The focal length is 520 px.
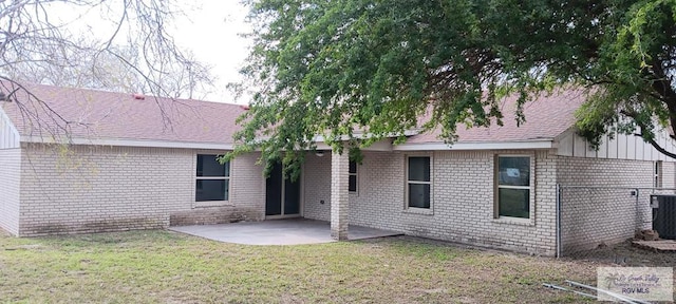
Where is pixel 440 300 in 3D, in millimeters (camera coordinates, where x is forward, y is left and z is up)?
(6977, -1379, -1987)

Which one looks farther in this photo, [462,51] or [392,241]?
[392,241]

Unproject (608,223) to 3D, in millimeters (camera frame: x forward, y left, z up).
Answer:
(12406, -6452, -1698)

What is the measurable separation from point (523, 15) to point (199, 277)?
231 inches

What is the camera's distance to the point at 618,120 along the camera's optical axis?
36.1ft

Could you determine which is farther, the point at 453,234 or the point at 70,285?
the point at 453,234

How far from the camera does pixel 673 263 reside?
10.3m

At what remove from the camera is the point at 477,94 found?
6395mm

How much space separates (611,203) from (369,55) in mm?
8940

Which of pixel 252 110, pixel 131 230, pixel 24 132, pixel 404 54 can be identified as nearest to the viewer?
pixel 404 54

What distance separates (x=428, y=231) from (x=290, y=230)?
3.59 metres

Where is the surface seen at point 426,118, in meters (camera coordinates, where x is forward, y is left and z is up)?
(13.24, -2.24, 0.85)

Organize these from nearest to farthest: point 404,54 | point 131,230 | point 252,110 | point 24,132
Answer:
point 404,54
point 252,110
point 24,132
point 131,230

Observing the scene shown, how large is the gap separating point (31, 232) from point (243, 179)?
18.9 ft

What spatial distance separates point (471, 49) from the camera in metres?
7.23

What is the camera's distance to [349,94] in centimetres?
691

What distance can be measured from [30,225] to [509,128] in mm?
10949

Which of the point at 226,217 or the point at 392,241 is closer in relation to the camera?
the point at 392,241

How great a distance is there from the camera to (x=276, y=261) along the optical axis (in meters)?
9.35

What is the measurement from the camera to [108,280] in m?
7.56

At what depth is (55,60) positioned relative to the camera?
524 centimetres

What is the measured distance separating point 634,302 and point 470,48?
393 centimetres

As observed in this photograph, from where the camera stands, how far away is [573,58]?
6793 mm
